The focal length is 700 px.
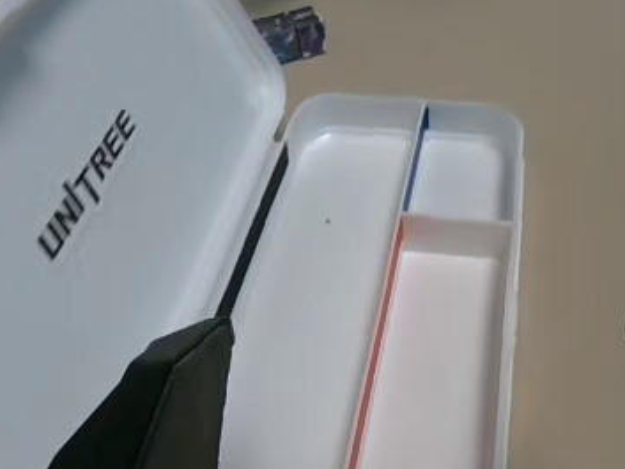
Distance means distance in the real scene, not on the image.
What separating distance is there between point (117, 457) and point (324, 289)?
0.140 meters

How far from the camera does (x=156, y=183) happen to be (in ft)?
0.701

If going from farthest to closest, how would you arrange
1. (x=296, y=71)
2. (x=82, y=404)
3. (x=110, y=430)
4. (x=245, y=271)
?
1. (x=296, y=71)
2. (x=245, y=271)
3. (x=82, y=404)
4. (x=110, y=430)

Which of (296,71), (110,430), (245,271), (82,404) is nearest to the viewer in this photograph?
(110,430)

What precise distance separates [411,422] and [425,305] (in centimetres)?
4.2

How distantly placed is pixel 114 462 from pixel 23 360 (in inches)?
3.68

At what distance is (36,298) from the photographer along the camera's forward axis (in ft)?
0.565

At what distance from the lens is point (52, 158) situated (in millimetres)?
187

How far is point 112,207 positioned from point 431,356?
0.322 ft

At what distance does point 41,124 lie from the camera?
0.187 metres

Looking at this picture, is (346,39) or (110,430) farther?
(346,39)

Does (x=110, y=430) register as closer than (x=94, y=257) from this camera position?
Yes

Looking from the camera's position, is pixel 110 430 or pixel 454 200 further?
pixel 454 200

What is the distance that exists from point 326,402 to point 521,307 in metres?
0.070

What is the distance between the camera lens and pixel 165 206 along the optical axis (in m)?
0.215

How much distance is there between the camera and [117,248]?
0.196 m

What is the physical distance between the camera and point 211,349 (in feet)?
0.371

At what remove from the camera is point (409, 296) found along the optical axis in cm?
21.6

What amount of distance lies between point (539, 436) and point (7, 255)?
142 mm

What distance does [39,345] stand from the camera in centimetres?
17.0

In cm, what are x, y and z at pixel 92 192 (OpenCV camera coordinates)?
(-5.8, -1.1, 19.4)

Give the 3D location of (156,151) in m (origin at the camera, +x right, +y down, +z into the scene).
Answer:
(-0.046, -0.024, 0.217)

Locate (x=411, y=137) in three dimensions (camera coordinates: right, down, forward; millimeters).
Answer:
(39, -37, 273)
